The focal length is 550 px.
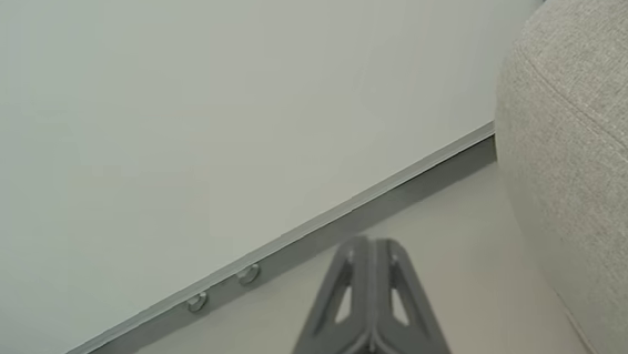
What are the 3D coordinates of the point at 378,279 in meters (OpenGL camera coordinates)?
(0.011, -0.017, -0.090)

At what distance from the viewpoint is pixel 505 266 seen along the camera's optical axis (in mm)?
628

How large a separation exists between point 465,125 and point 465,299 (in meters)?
0.23

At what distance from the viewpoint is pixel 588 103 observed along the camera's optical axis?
0.28 metres

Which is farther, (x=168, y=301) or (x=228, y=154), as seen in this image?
(x=168, y=301)

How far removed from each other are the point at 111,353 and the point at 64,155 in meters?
0.42

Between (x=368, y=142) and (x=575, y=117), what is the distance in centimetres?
42.3

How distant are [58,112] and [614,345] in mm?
601

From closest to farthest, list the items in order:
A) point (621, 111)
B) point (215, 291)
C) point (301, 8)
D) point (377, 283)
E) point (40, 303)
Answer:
point (377, 283)
point (621, 111)
point (301, 8)
point (40, 303)
point (215, 291)

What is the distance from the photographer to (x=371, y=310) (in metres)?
0.08

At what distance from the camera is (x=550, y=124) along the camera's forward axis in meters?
0.31

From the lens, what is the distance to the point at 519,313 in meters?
0.57

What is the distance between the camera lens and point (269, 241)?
2.564 ft

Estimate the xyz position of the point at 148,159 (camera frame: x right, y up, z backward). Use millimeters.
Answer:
(-203, 21, -687)

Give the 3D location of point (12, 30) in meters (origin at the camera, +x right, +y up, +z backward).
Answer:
(-0.310, 0.151, -0.586)

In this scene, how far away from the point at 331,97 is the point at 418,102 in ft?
0.37

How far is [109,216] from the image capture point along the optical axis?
0.73 metres

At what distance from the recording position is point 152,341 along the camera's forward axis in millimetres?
898

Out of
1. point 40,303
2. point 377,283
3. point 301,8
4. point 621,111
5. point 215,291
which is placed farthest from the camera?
point 215,291

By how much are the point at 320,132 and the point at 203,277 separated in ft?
0.95

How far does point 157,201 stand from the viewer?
0.72 meters

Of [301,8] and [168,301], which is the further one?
[168,301]

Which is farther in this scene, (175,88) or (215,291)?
(215,291)
